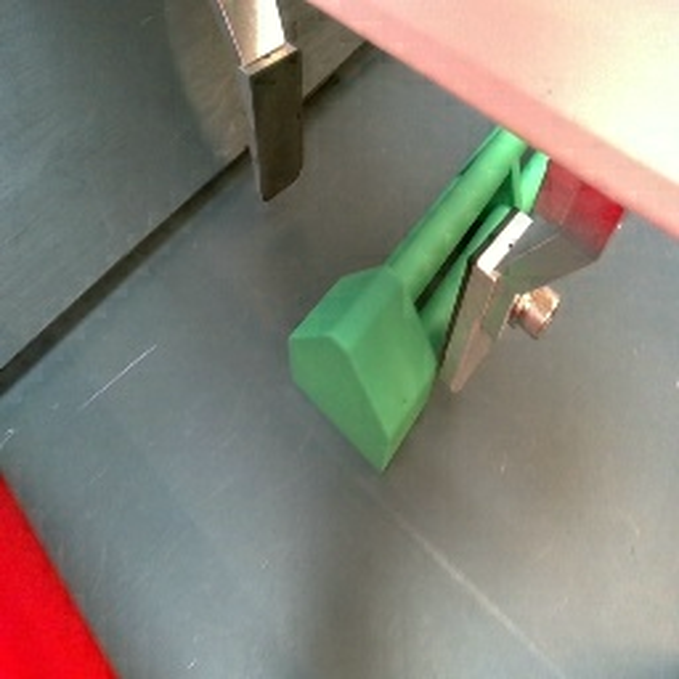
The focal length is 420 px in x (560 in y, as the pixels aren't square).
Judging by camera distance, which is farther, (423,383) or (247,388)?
(247,388)

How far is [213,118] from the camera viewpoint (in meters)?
0.178

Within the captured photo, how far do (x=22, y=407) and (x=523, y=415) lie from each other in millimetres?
173

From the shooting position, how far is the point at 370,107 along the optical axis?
0.701 ft

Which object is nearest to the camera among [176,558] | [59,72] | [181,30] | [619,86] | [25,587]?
[619,86]

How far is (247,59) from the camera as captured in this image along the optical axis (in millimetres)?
138

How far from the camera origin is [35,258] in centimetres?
14.4

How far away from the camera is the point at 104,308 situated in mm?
160

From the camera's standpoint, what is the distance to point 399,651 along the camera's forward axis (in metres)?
0.112

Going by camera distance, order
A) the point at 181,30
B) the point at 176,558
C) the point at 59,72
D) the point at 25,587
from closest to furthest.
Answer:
the point at 25,587 < the point at 176,558 < the point at 59,72 < the point at 181,30

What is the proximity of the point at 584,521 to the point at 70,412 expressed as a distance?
170 millimetres

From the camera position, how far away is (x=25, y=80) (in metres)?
0.140

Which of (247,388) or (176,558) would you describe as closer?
(176,558)

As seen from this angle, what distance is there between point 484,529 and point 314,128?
156mm

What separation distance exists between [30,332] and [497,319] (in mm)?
154

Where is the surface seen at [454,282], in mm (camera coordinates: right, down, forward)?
(47, -17, 160)

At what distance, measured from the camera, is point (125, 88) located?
158 millimetres

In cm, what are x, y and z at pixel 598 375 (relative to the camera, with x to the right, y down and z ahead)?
(9.6, 0.9, 14.8)

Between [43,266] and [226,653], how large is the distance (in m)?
0.116

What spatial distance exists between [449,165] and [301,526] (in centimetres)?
14.1

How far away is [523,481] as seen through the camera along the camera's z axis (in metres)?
0.132

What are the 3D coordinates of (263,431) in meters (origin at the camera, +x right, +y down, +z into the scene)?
(-0.023, 0.022, 0.139)
